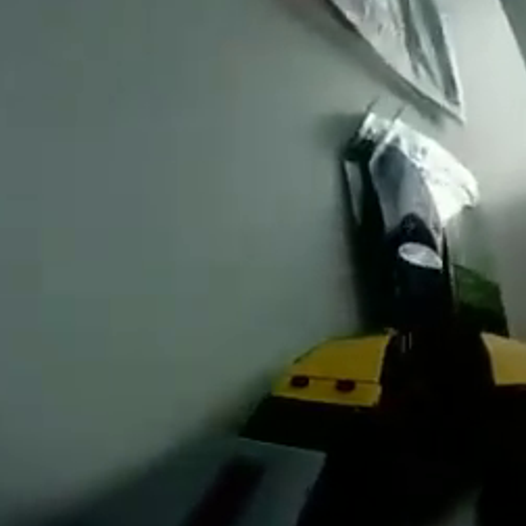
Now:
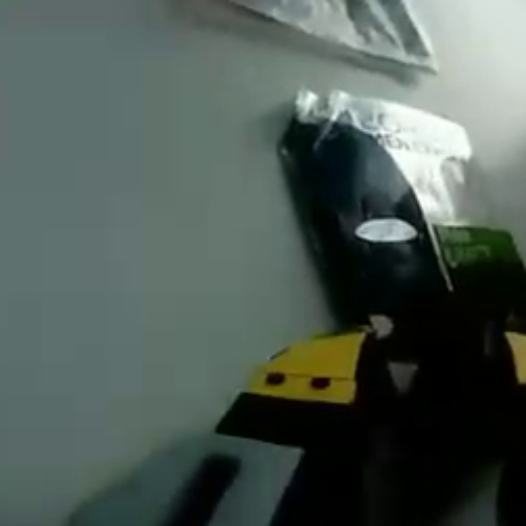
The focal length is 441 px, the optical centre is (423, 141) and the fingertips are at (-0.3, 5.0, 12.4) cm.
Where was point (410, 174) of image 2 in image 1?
[441, 210]
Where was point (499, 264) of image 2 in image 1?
[491, 312]
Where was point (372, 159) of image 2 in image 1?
[415, 188]
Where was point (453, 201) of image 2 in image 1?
[465, 245]
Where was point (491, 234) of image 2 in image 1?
[487, 284]
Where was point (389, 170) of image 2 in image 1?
[426, 201]
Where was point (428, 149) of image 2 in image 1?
[454, 191]
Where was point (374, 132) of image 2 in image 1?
[418, 164]
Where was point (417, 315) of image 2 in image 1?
[433, 343]
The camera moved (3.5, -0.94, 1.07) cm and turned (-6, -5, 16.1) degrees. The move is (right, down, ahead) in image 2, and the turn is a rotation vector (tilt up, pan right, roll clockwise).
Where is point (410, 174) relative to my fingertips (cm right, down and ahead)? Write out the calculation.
Same point in image 1: (441, 210)
Lens distortion: small
With the camera's turn undone = (441, 210) rotated by (6, 5, -16.1) degrees = (491, 151)
Parallax in x = 491 − 410 = 81 px
Pixels from centre = 491 − 423 = 68 px
Depth = (focal length × move right − pixels from centre × move ahead) ÷ parallax = (441 × 3.5 − 68 × 1.07) ÷ 81 = (1543.5 − 72.76) ÷ 81 = 1470.74 ÷ 81 = 18.2 cm
Right of the camera = (x − centre x) × depth ÷ focal length = (410 − 423) × 18.2 ÷ 441 = -0.5 cm
Down from the camera = (y − centre y) × depth ÷ focal length = (174 − 141) × 18.2 ÷ 441 = 1.4 cm
From the fingertips = (right, down, depth) − fingertips = (-0.5, 1.4, 18.2) − (-0.3, 5.0, 12.4) = (-0.2, -3.6, 5.8) cm
Between the fingers? no
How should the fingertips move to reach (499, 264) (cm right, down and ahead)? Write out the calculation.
Same point in image 1: (491, 312)
Lens distortion: noticeable, but triangulation still works here
With the camera's turn undone = (491, 312) rotated by (6, 5, -16.1) degrees = (566, 234)
Parallax in x = 566 − 499 = 67 px
Pixels from centre = 566 − 423 = 143 px
Depth = (focal length × move right − pixels from centre × move ahead) ÷ parallax = (441 × 3.5 − 143 × 1.07) ÷ 67 = (1543.5 − 153.01) ÷ 67 = 1390.49 ÷ 67 = 20.8 cm
Right of the camera ≈ 3.8 cm
Down from the camera ≈ 6.0 cm
From the fingertips = (right, down, depth) − fingertips = (3.8, 6.0, 20.8) − (-0.3, 5.0, 12.4) = (4.1, 1.0, 8.4) cm
Between the fingers? no
